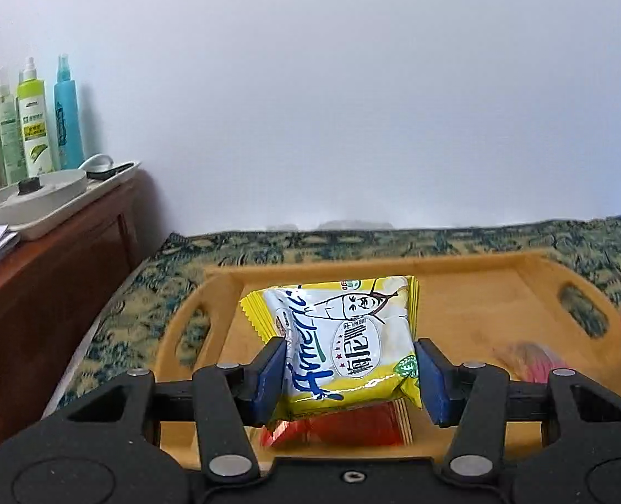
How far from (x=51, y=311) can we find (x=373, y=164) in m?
0.491

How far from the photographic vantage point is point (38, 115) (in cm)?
47.7

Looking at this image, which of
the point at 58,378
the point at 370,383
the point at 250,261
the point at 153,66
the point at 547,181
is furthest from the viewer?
the point at 547,181

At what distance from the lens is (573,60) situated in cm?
52.9

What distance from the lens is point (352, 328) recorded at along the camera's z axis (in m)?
0.159

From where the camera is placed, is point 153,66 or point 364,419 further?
point 153,66

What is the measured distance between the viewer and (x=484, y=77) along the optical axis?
1.824ft

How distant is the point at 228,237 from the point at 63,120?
1.080ft

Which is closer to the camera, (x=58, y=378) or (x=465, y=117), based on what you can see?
(x=58, y=378)

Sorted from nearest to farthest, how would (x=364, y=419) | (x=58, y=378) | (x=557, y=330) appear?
(x=364, y=419)
(x=557, y=330)
(x=58, y=378)

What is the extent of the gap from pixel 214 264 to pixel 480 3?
1.788 ft

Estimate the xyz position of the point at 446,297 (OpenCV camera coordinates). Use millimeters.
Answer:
(127, 43, 372)

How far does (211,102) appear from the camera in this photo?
0.590 meters

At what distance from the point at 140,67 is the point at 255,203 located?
0.295m

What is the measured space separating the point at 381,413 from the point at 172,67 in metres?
0.575

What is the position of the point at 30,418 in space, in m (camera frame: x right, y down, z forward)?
(-0.278, 0.160, 0.308)

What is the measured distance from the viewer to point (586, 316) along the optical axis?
0.293m

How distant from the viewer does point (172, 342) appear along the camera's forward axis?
29.0 centimetres

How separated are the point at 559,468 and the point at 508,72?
2.133 feet

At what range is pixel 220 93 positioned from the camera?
58.4cm

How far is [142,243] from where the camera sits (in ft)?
2.239

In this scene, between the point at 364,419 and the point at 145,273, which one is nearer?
the point at 364,419

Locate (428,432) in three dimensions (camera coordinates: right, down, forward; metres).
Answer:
(0.067, 0.107, 0.219)
